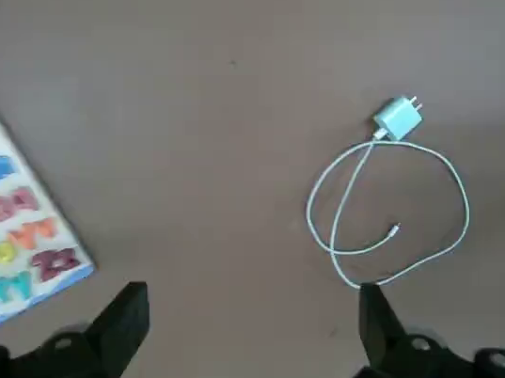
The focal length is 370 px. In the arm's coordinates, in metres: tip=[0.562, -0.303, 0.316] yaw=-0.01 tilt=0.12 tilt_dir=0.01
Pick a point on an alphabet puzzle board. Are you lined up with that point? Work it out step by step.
Alphabet puzzle board: pixel (30, 257)
Spot straight below the gripper: (242, 179)
Gap right in the picture ≈ -0.267 m
Gap up in the picture ≈ -0.093 m
Picture right, in the arm's axes = (cos(yaw), sin(yaw)) = (cos(-0.01), sin(-0.01)) = (1.000, -0.010)
Picture up, in the arm's axes = (-sin(yaw), cos(yaw)) = (0.010, 1.000)
Move = gap right * picture right + gap up * picture up = -0.267 * (1.000, -0.010) + (-0.093) * (0.010, 1.000) = (-0.268, -0.090) m
Target = tip + move = (0.562, -0.303) + (-0.268, -0.090) = (0.294, -0.393) m
Length of the move = sqrt((-0.268)^2 + (-0.090)^2) = 0.283 m
Lined up (within 0.02 m)? 0.283 >= 0.02, so no
